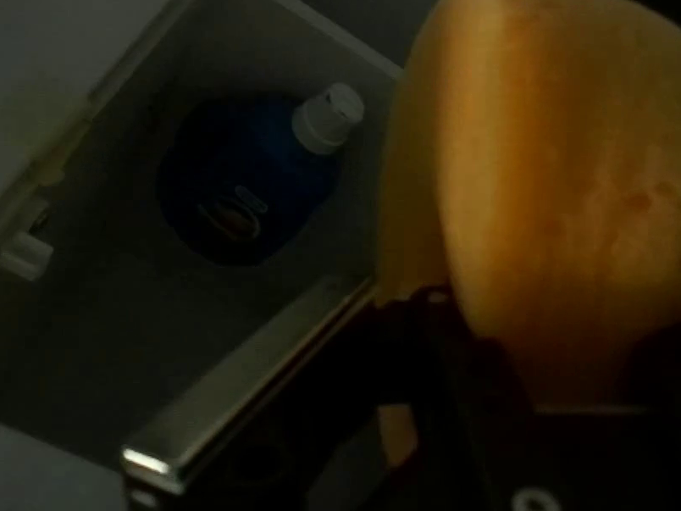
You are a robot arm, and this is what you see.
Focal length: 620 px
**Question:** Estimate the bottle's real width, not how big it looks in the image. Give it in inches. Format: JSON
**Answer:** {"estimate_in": 3.1}

